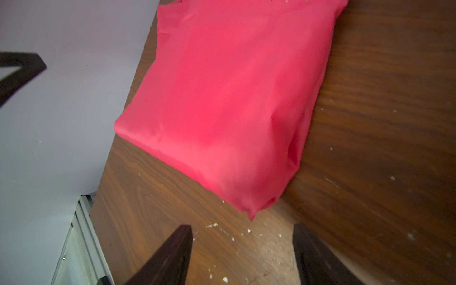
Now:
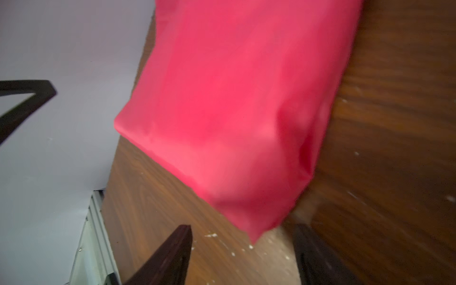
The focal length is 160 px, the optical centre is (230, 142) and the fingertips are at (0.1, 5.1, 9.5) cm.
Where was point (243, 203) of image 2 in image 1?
[244, 189]
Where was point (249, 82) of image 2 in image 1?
[248, 91]
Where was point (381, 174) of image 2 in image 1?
[348, 163]
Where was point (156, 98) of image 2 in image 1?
[162, 101]
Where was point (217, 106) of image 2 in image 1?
[220, 109]
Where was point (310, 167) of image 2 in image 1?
[297, 160]
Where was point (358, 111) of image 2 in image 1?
[331, 117]
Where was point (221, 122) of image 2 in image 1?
[224, 122]
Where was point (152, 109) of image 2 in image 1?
[158, 111]
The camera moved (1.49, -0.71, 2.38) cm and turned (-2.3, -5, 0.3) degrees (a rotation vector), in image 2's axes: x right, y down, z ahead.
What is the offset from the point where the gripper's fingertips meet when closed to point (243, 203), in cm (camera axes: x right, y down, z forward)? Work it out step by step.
Same point in image 1: (244, 189)
Lens distortion: small
Without the rotation = (244, 189) rotated by (2.3, 5, -0.3) degrees = (258, 182)
Shift in y = 182 − 203 = -21 px
Pixels from centre = 182 − 142 = 40 px
Depth = (focal length × move down − pixels from centre × move ahead) / shift = (160 × (-0.71) − 40 × 2.38) / (-21) = (-113.6 − 95.2) / (-21) = -208.8 / (-21) = 9.9 cm
Right of the camera ≈ 0.8 cm
Down from the camera ≈ 3.5 cm
Offset = (right, down, depth) − fingertips = (0.8, 3.5, 9.9) − (0.1, 5.1, 9.5) = (0.7, -1.6, 0.4) cm
Between the fingers? maybe
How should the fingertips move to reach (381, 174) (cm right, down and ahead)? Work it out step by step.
Same point in image 1: (348, 163)
Lens distortion: small
Without the rotation = (348, 163) rotated by (2.3, 5, -0.3) degrees = (371, 157)
Shift in y = 157 − 174 = -17 px
Pixels from centre = 157 − 142 = 15 px
Depth = (focal length × move down − pixels from centre × move ahead) / shift = (160 × (-0.71) − 15 × 2.38) / (-17) = (-113.6 − 35.7) / (-17) = -149.3 / (-17) = 8.8 cm
Right of the camera ≈ 8.3 cm
Down from the camera ≈ 1.6 cm
Offset = (right, down, depth) − fingertips = (8.3, 1.6, 8.8) − (0.1, 5.1, 9.5) = (8.2, -3.5, -0.7) cm
Between the fingers? no
